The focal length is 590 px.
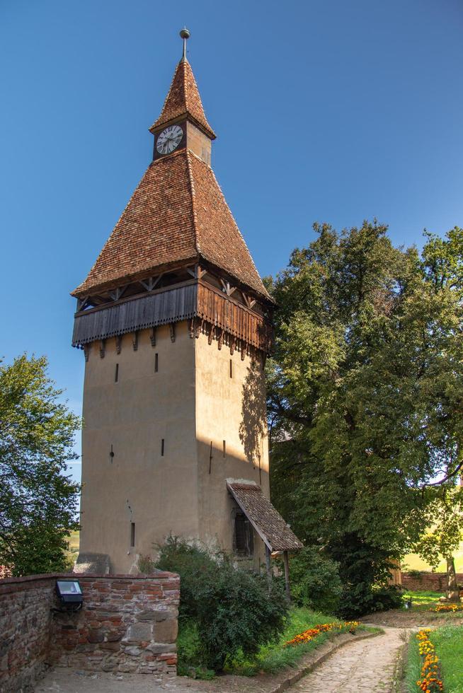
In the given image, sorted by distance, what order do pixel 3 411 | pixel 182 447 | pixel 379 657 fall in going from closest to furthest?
pixel 379 657
pixel 3 411
pixel 182 447

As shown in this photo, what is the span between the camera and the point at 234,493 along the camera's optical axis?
18797mm

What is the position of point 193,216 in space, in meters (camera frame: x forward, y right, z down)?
(21.45, -1.38, -4.74)

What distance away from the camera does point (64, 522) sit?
15.3 meters

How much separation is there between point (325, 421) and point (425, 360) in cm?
421

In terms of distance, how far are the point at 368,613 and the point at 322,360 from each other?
9.34 metres

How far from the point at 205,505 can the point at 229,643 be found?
303 inches

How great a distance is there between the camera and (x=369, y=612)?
21484 mm

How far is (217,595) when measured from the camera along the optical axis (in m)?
10.3

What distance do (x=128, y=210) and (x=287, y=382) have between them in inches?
381

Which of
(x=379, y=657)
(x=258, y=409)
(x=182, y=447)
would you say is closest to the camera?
(x=379, y=657)

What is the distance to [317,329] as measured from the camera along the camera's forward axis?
22016mm

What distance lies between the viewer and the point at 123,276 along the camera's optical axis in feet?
68.1

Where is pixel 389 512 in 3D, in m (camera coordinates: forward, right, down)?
(19.55, 5.26, 5.51)

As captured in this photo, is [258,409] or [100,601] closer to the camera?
[100,601]

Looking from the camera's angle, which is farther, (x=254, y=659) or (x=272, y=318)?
(x=272, y=318)

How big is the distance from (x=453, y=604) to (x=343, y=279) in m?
13.1

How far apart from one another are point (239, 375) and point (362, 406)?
445 centimetres

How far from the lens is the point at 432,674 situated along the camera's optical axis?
9.18 m

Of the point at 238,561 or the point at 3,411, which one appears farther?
the point at 238,561

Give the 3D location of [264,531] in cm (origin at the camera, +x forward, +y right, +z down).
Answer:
(1784, 100, 561)

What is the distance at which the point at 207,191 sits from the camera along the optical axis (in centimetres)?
2408

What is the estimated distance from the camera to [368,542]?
67.4 feet
